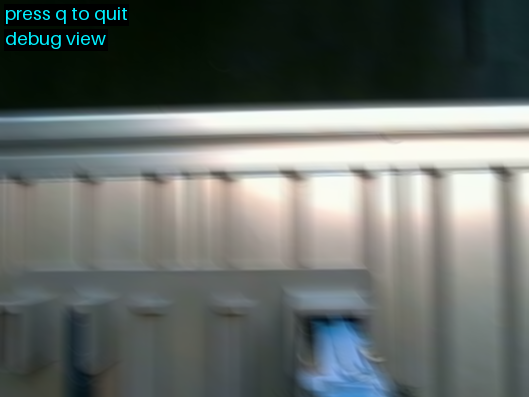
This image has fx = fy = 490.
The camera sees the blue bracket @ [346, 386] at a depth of 13.6cm.
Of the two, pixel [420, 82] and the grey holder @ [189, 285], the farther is pixel [420, 82].
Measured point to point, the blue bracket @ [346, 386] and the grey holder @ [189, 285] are 14.7cm apart.
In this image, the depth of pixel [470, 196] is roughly 26.8cm.
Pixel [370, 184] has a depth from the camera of 27.5cm.
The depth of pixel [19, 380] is 27.7cm.
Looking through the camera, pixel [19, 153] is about 28.8cm away.
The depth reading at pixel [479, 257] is 26.7cm.
